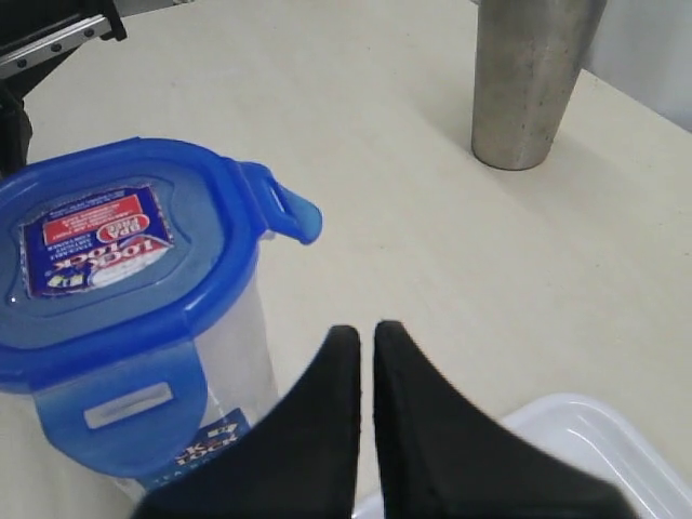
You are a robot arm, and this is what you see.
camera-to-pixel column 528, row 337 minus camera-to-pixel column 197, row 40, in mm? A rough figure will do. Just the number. -296
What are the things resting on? They are on a plain, pale cream-coloured tabletop.
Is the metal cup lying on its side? No, the metal cup is standing upright.
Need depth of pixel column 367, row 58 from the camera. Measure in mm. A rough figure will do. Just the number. 567
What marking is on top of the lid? It has a dark blue label with red and white parts that reads "Lock Lock".
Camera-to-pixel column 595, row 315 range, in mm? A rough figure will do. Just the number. 337
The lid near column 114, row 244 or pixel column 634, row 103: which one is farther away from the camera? pixel column 634, row 103
